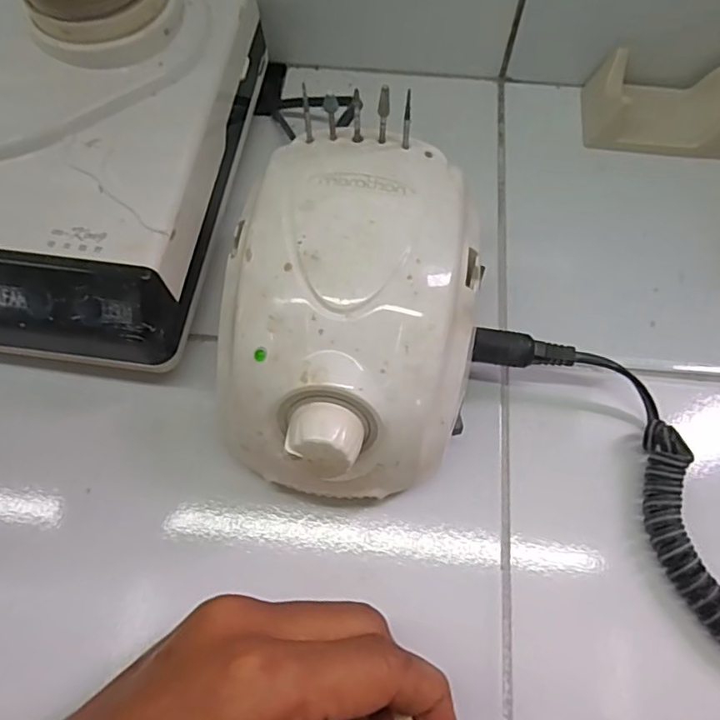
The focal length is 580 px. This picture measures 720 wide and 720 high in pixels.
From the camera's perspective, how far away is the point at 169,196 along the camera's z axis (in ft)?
0.789

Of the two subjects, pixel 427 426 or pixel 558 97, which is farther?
pixel 558 97

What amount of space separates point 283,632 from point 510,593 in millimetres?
104

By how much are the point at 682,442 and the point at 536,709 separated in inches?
5.06

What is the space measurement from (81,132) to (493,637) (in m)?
0.280

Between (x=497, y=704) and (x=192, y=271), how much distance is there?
0.733 feet

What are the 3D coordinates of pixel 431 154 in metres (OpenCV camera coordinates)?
(0.029, -0.085, 0.238)

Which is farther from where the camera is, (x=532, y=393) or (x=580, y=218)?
(x=580, y=218)

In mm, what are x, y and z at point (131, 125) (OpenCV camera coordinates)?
(-102, -104, 256)

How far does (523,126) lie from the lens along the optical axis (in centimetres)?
34.5

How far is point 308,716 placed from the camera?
0.168 metres

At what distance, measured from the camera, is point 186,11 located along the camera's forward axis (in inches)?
10.81

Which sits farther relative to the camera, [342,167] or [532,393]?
[532,393]

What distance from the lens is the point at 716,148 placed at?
327 millimetres

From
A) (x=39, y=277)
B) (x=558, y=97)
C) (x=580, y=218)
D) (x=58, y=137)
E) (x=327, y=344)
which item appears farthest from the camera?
(x=558, y=97)

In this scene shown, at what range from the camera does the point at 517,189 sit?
12.88 inches

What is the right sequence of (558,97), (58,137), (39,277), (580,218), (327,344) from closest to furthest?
(327,344) < (39,277) < (58,137) < (580,218) < (558,97)

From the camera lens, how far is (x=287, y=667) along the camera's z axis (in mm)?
170

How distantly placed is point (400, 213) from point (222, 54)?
13.4 cm

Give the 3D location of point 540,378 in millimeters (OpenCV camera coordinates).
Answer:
(89, 9, 283)

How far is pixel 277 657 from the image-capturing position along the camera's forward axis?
17.0cm

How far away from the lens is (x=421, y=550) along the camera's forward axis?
0.252 meters

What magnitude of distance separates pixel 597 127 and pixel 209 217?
225mm
